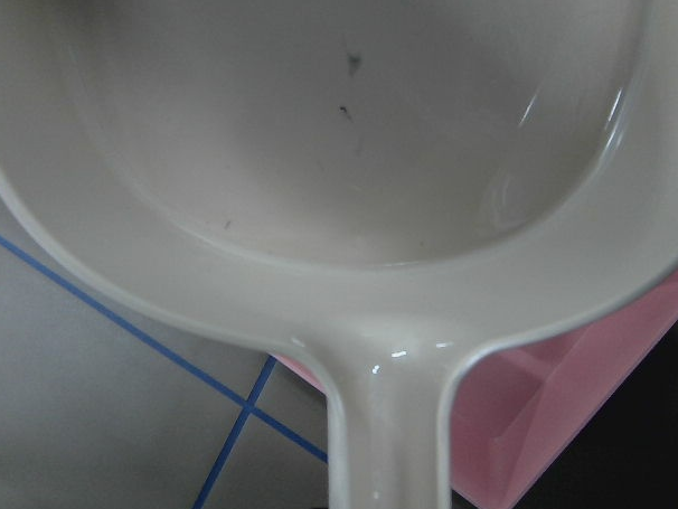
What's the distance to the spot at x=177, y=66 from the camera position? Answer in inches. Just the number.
7.3
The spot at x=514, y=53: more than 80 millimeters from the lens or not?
yes
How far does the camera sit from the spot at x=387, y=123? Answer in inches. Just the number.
7.3
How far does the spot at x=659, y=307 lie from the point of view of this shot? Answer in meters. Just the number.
0.367
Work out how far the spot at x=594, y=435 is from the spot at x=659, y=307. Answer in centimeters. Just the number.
16.1
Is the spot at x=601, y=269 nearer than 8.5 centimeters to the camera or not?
no
